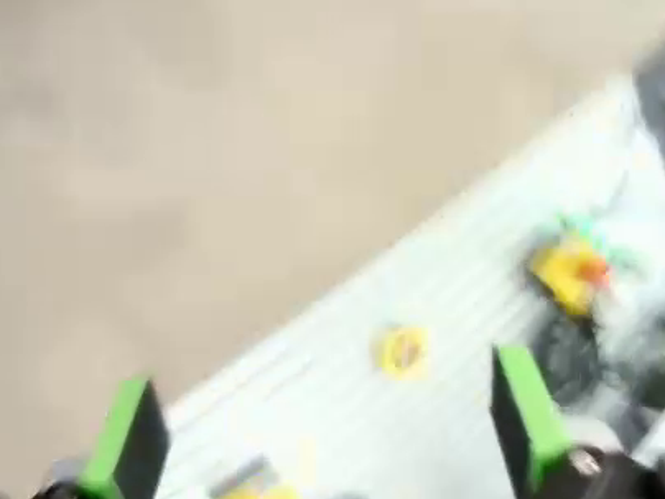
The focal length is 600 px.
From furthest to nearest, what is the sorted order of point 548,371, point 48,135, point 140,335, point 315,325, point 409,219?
point 548,371 → point 315,325 → point 409,219 → point 140,335 → point 48,135

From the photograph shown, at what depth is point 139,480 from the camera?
0.118m

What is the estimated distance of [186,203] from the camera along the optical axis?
0.404 metres

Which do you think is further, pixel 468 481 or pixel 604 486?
pixel 468 481

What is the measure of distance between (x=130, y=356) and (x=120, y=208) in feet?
0.343

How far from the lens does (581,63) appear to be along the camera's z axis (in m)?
0.581

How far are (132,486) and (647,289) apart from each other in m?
0.906

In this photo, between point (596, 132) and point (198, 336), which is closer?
point (198, 336)

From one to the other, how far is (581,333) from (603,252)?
122 mm

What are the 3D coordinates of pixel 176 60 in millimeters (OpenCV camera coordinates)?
(-105, -127, 382)

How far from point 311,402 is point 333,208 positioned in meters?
0.278

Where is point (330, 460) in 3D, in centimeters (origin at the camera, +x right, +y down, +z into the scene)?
(-0.2, 24.8, 67.7)

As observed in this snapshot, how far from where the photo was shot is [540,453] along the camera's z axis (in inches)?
3.99

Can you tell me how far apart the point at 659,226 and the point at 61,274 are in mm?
739

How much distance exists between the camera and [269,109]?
0.422 metres

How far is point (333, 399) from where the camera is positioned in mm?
663

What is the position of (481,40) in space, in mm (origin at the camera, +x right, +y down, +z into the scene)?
(136, -187, 507)

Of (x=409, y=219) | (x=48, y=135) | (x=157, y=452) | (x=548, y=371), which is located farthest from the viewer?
(x=548, y=371)

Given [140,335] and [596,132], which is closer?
[140,335]

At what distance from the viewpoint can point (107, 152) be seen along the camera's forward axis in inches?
14.60

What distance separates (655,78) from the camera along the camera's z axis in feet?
7.320

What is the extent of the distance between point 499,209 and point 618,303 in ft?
1.024

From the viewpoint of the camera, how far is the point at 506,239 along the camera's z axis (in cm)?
75.3
